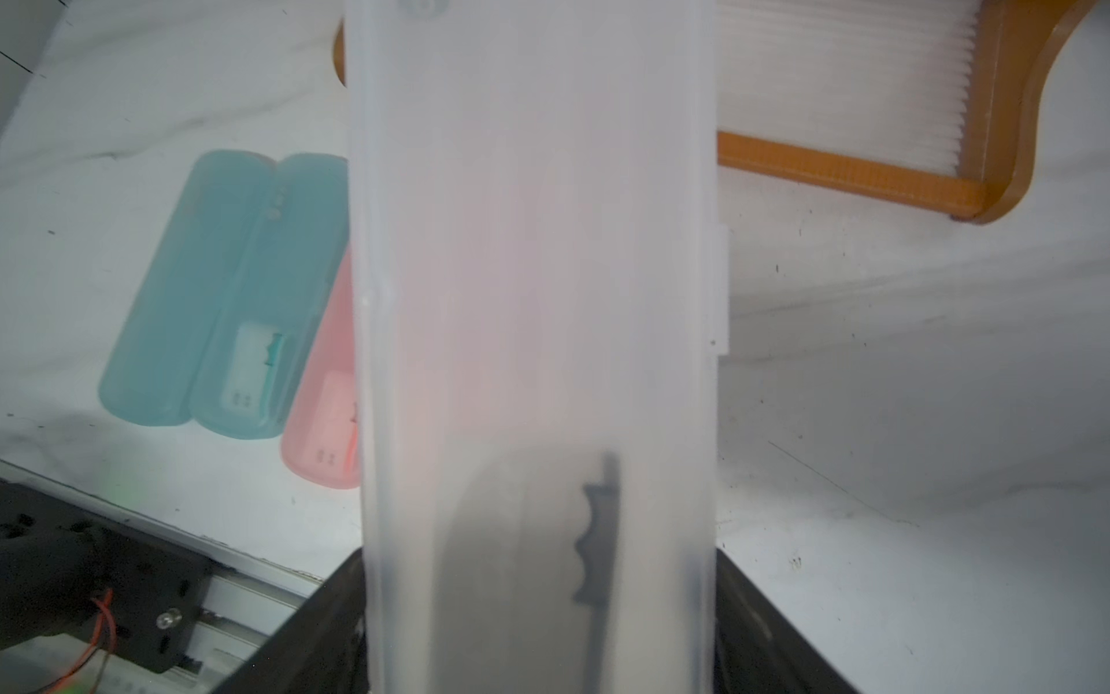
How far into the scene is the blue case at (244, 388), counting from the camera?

~29.7 centimeters.

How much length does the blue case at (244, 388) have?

~22.4 centimeters.

